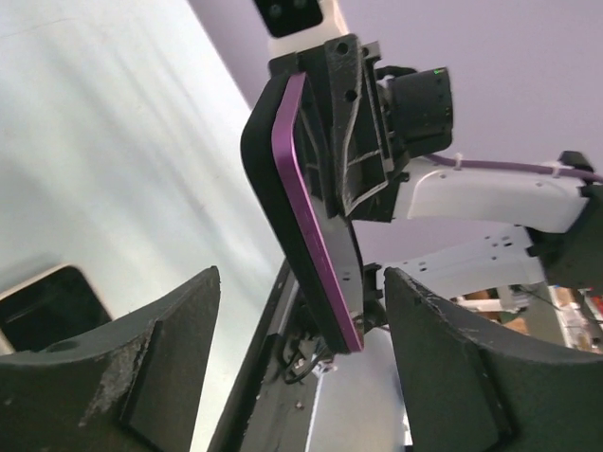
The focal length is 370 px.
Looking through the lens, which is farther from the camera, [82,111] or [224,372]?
[224,372]

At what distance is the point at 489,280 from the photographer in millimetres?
442

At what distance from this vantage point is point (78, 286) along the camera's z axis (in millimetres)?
290

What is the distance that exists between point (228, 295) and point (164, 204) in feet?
0.446

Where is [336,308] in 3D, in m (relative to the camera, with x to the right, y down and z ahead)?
(0.017, 0.041, 0.182)

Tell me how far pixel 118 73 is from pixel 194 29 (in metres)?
0.223

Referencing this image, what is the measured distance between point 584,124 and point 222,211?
643mm

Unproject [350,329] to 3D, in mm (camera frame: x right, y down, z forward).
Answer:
(25, 54, 191)

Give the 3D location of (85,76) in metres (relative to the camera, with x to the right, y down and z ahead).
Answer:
(-0.217, -0.151, 0.373)

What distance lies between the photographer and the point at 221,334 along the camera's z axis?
1.407 feet

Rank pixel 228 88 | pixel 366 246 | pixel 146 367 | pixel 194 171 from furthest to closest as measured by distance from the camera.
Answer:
pixel 366 246 > pixel 228 88 > pixel 194 171 > pixel 146 367

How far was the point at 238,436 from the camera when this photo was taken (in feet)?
1.326

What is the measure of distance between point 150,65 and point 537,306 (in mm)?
1064

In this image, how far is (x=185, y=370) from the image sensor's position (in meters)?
0.106

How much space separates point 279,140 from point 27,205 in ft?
0.849

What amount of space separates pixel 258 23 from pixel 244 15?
27 mm

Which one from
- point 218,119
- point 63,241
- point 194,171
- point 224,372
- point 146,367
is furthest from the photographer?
point 218,119

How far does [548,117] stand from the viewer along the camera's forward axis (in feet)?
2.128

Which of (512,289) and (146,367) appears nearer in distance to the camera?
(146,367)

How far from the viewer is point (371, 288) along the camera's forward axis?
20.12 inches

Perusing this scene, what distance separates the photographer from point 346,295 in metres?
0.185

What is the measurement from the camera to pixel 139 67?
44.7 cm
